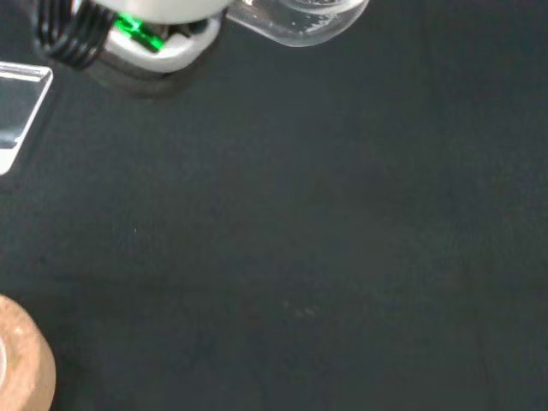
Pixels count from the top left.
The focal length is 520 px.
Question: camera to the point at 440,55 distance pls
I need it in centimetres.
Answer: Looks like 43.8 cm.

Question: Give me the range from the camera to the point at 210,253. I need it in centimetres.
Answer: About 31.2 cm.

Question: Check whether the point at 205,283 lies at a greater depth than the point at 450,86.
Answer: No

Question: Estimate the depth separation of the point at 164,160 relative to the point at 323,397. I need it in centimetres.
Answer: Around 7.8 cm deeper.

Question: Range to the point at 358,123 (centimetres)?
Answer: Roughly 38.4 cm from the viewpoint.

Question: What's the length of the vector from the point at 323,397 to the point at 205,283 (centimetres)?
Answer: Around 9.0 cm.

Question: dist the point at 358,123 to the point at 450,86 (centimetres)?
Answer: roughly 9.2 cm

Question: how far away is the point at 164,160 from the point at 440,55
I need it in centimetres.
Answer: I get 24.8 cm.

